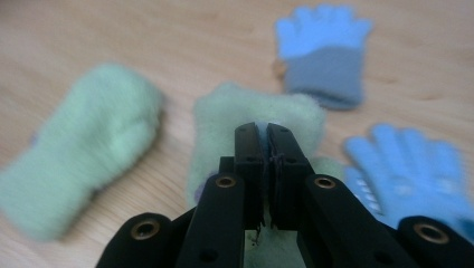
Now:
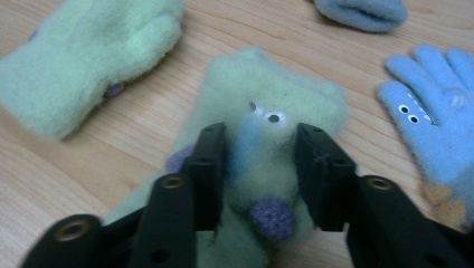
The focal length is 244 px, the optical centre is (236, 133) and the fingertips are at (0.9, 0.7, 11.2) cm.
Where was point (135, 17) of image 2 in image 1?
[117, 122]
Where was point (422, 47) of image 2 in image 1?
[378, 127]
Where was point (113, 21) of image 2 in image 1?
[98, 129]
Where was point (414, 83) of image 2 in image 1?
[366, 169]
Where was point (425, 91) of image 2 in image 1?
[374, 178]
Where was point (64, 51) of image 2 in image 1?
[57, 160]
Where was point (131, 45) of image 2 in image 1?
[113, 149]
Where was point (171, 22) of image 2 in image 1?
[146, 128]
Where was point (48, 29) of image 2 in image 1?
[46, 136]
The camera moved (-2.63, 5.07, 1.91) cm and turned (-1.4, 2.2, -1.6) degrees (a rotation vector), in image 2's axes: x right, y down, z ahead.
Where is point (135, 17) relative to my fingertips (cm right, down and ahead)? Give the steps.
Same point in image 1: (117, 122)
Lens distortion: small
With the camera's turn undone = (117, 122) rotated by (1.4, -2.2, 1.6) degrees = (105, 112)
Parallax in y = 112 - 17 = 95 px
Pixels from centre = 112 - 133 = -21 px
Depth = (focal length * move down - pixels from centre * move ahead) / parallax = (244 * 5.07 - (-21) * 1.91) / 95 = (1237.08 - (-40.11)) / 95 = 1277.19 / 95 = 13.4 cm
Right of the camera = (x - centre x) * depth / focal length = (135 - 236) * 13.4 / 244 = -5.5 cm
Down from the camera = (y - centre y) * depth / focal length = (17 - 133) * 13.4 / 244 = -6.4 cm
Offset = (right, down, depth) - fingertips = (-5.5, -6.4, 13.4) - (0.9, 0.7, 11.2) = (-6.4, -7.1, 2.2) cm
Between the fingers? no
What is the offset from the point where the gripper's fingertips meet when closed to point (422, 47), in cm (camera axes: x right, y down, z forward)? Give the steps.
Same point in image 1: (378, 127)
Lens distortion: small
With the camera's turn undone = (378, 127) rotated by (1.4, -2.2, 1.6) degrees = (366, 125)
Parallax in y = 125 - 47 = 78 px
Pixels from centre = 125 - 133 = -8 px
Depth = (focal length * move down - pixels from centre * move ahead) / parallax = (244 * 5.07 - (-8) * 1.91) / 78 = (1237.08 - (-15.28)) / 78 = 1252.36 / 78 = 16.1 cm
Right of the camera ≈ 12.4 cm
Down from the camera ≈ -5.8 cm
Offset = (right, down, depth) - fingertips = (12.4, -5.8, 16.1) - (0.9, 0.7, 11.2) = (11.5, -6.5, 4.9) cm
Between the fingers? no
